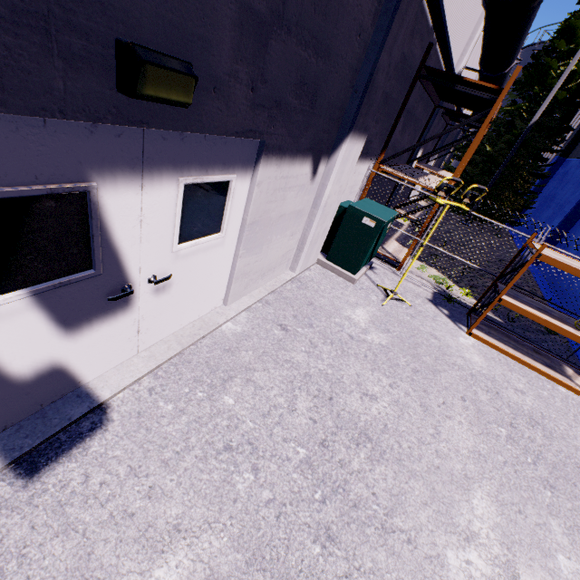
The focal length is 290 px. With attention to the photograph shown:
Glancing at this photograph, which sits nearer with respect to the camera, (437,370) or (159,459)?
(159,459)

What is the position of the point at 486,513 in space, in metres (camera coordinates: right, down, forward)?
(2.19, 2.50, 3.24)

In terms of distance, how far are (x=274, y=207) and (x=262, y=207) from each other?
32 cm

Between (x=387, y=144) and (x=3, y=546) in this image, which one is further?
(x=387, y=144)

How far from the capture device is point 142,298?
10.1 feet

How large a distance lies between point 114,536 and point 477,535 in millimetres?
3454

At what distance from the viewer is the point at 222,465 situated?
9.28 ft

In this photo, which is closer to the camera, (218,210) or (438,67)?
(218,210)

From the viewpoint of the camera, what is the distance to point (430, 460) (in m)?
3.57

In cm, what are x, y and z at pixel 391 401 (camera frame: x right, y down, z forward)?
(147, 160, 417)

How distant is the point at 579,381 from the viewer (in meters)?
6.09

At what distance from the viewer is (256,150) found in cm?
338

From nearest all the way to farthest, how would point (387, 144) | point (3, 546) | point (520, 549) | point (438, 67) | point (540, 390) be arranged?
point (3, 546), point (520, 549), point (540, 390), point (387, 144), point (438, 67)

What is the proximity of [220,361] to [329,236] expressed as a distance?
4.31m

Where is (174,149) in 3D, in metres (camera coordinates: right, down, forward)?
(-0.98, -1.20, 2.46)

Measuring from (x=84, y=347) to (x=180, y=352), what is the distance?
115 centimetres

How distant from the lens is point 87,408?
111 inches

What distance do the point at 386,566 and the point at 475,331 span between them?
5.33m

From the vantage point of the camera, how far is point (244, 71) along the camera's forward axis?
2.55 meters

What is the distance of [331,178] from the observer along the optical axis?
5.10 meters

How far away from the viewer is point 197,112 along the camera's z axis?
2373mm

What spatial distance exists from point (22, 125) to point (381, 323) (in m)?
5.52

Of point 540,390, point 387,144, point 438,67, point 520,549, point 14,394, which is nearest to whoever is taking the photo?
point 14,394
